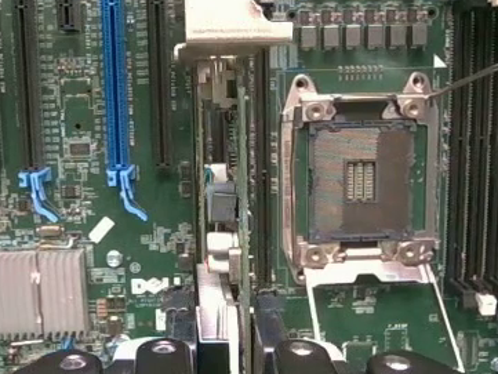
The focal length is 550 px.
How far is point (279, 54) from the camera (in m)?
0.257
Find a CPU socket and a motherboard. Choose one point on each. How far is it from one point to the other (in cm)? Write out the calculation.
CPU socket: at (357, 177), depth ≈ 26.3 cm
Motherboard: at (68, 156), depth ≈ 26.1 cm
Offset across the image ≈ 14.0 cm
Depth offset = 26.3 − 26.1 = 0.2 cm
Straight-line distance = √(offset across the image² + depth offset²) = √(14.0² + 0.2²) = 14.0 cm
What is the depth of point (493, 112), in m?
0.259
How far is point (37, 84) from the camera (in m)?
0.249
